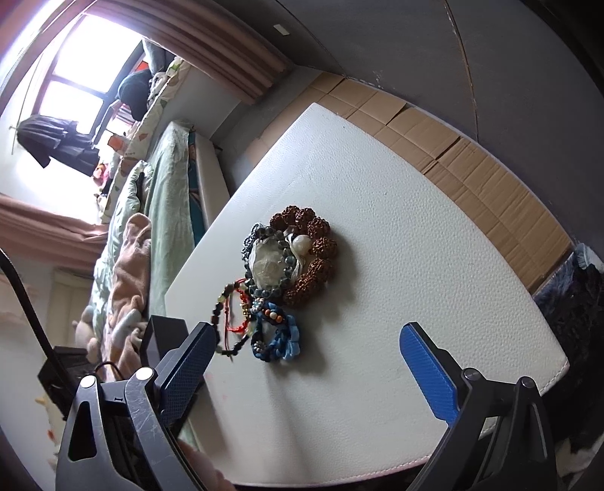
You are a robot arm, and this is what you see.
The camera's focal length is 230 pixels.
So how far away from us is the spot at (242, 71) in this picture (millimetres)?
About 1063mm

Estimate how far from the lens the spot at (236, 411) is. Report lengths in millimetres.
About 217mm

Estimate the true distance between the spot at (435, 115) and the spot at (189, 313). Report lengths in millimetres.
About 859mm

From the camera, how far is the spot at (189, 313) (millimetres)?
About 322mm

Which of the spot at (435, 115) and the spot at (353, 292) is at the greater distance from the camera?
The spot at (435, 115)

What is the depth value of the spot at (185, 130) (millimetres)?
About 1146mm

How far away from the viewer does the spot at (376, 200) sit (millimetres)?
About 171mm

